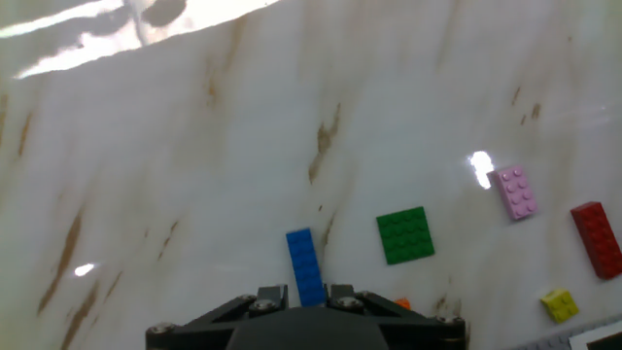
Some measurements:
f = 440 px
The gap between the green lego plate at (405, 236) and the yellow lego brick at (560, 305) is 7.6 centimeters.
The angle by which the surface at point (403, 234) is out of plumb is 89 degrees.
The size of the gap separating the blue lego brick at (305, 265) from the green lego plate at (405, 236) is 4.4 centimeters.
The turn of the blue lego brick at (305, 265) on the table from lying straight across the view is 77 degrees.
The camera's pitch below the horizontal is 88 degrees.
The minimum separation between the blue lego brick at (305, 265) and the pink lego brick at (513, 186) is 12.5 centimeters.
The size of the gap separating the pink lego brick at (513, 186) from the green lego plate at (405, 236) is 5.0 centimeters.
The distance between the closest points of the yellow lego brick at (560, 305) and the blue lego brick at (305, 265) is 14.2 centimeters.
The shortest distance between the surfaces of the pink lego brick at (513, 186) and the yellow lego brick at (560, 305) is 5.3 centimeters.
